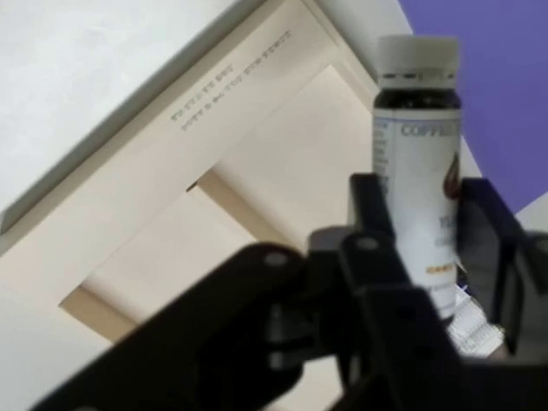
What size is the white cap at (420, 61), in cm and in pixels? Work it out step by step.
Physical size ~ 2.0 cm
Opposite edges: (378, 61), (458, 61)
Size in pixels = 458 - 378 = 80 px
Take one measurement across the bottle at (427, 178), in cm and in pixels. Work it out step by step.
Physical size ~ 2.1 cm
Opposite edges: (379, 178), (459, 178)
Size in pixels = 459 - 379 = 80 px
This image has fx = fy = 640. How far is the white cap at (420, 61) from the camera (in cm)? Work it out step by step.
Depth = focal length * physical size / size in pixels = 640 * 2.0 / 80 = 16.0 cm
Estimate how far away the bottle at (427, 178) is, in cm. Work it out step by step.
Depth = focal length * physical size / size in pixels = 640 * 2.1 / 80 = 16.8 cm
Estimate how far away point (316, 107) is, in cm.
31.8
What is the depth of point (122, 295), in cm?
32.9
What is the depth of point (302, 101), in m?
0.31
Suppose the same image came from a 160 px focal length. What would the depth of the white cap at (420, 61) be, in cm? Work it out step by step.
Depth = focal length * physical size / size in pixels = 160 * 2.0 / 80 = 4.0 cm
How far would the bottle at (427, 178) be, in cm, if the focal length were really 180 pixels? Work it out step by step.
Depth = focal length * physical size / size in pixels = 180 * 2.1 / 80 = 4.7 cm
